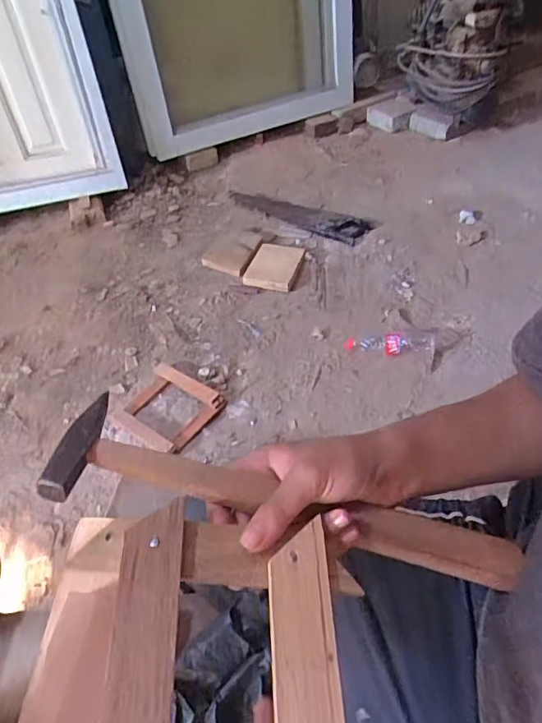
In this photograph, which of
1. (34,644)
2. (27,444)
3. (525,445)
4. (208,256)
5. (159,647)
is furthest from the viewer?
(208,256)

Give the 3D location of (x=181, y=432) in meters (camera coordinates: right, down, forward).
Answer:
(-0.221, 0.177, 1.292)

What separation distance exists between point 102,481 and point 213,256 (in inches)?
32.78

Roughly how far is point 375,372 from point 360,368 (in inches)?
1.62

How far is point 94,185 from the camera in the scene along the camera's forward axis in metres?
2.044

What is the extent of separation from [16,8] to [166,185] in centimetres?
78.4

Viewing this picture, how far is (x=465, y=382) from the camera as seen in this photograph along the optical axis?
1305mm

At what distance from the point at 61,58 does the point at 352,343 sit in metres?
1.533

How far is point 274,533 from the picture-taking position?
324mm

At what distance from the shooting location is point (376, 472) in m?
0.356

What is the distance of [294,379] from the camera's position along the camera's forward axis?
54.06 inches

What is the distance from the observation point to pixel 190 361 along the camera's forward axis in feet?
4.800

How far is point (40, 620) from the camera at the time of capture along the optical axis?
0.607 meters

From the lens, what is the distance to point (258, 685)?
47.5 cm

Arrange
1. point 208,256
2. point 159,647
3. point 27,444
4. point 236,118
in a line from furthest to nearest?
1. point 236,118
2. point 208,256
3. point 27,444
4. point 159,647

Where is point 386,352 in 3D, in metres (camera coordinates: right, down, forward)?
(0.302, -0.023, 1.359)

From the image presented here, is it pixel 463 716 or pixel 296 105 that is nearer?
pixel 463 716

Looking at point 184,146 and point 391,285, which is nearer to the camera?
point 391,285

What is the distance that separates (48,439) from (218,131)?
4.331 feet

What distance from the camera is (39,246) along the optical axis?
1906 mm

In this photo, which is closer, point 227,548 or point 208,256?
point 227,548

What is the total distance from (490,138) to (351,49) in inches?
24.01

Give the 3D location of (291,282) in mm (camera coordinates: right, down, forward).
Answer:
(64, -242, 1587)
